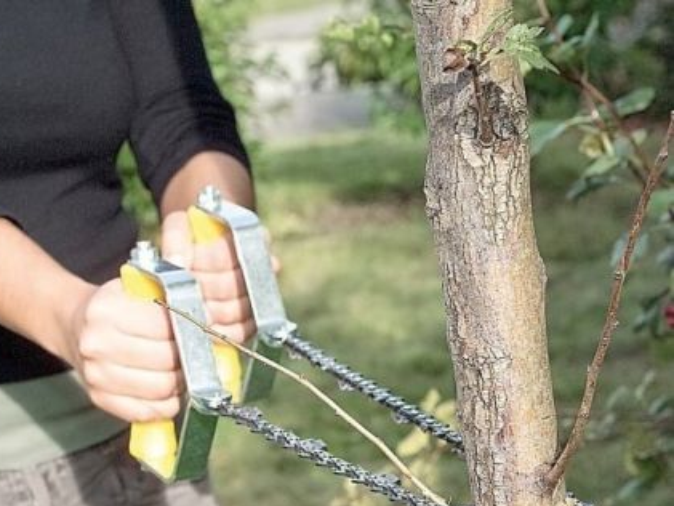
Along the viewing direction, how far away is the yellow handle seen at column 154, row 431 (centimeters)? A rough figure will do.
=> 164 centimeters
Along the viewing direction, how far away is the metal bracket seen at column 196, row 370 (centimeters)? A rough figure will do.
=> 157 centimeters
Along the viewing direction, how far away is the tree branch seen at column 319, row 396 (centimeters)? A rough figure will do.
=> 146 centimeters
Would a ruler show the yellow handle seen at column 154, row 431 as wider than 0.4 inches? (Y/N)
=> Y
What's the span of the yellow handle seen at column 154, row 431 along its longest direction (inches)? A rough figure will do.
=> 5 inches
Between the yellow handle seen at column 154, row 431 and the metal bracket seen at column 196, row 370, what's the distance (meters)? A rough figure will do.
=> 0.09 meters
